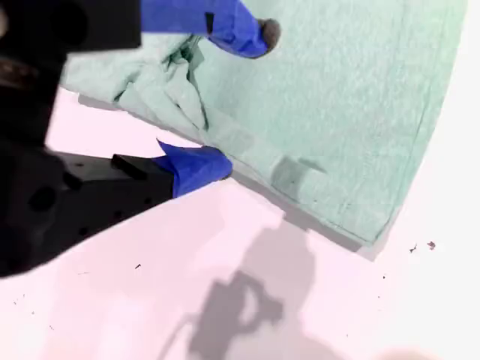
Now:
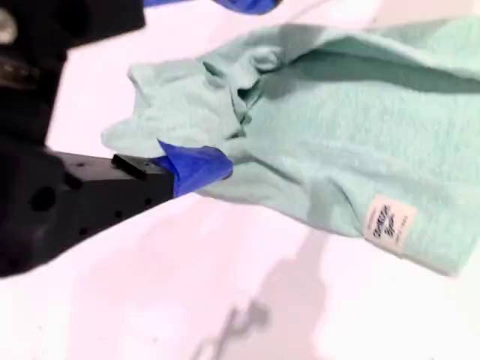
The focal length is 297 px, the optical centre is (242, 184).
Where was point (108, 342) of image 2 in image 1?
[71, 295]
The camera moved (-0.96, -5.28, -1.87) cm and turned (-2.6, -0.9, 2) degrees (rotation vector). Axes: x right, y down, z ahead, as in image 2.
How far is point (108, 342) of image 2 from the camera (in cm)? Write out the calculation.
In image 1: (71, 295)
Lens distortion: small
Without the rotation = (71, 295) rotated by (2.6, 0.9, -2) degrees = (83, 285)
Shift in y = 285 − 342 = -57 px
Pixels from centre = 285 − 184 = 101 px
Depth = (focal length × move down − pixels from centre × move ahead) ÷ shift = (297 × (-5.28) − 101 × (-1.87)) ÷ (-57) = (-1568.16 − (-188.87)) ÷ (-57) = -1379.29 ÷ (-57) = 24.2 cm
